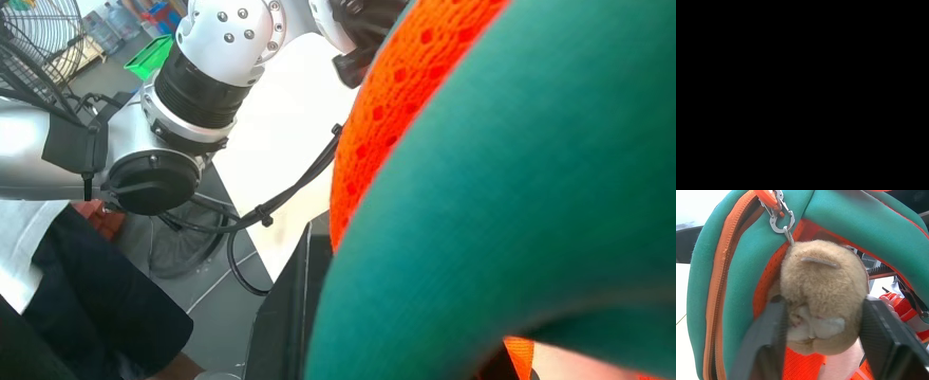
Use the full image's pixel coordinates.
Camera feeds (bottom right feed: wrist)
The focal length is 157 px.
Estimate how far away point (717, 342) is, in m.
0.100
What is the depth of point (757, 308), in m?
0.087
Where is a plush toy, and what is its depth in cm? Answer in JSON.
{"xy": [822, 297], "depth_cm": 7.8}
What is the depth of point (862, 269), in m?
0.086
